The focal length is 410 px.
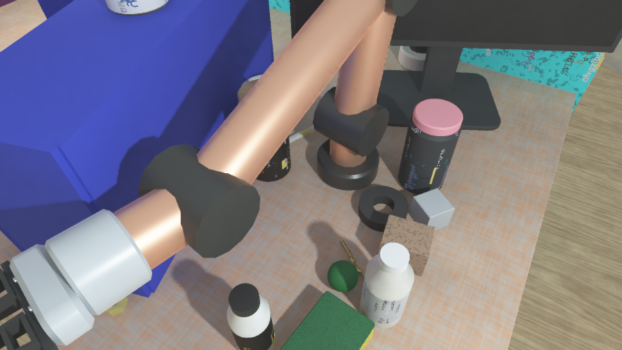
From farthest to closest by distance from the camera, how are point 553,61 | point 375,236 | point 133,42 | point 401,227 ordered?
1. point 553,61
2. point 375,236
3. point 401,227
4. point 133,42

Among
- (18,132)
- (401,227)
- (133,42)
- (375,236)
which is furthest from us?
(375,236)

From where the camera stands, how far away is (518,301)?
51.5 cm

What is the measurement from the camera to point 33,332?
28.0 centimetres

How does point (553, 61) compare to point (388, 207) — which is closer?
point (388, 207)

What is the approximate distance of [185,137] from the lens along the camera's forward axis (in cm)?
53.4

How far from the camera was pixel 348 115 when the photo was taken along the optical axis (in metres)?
0.558

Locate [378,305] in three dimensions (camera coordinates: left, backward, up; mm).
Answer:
(-75, -453, -144)

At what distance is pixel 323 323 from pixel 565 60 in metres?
0.679

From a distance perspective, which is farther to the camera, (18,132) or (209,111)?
(209,111)

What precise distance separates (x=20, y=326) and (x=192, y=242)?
0.130 meters

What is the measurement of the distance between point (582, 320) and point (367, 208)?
3.965 feet

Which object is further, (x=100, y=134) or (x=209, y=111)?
(x=209, y=111)

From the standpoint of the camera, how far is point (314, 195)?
2.084 ft

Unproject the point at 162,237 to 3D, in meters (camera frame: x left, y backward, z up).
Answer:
(0.120, -0.332, -0.051)

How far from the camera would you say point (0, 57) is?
0.428 m

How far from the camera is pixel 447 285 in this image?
0.531 meters

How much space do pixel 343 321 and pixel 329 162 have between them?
0.822 feet

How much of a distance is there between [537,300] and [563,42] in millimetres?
1048

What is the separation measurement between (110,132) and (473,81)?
0.681 metres

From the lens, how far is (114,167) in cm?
40.7

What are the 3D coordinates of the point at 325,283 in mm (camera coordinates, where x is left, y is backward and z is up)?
(-19, -535, -142)

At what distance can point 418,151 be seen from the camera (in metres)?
0.567
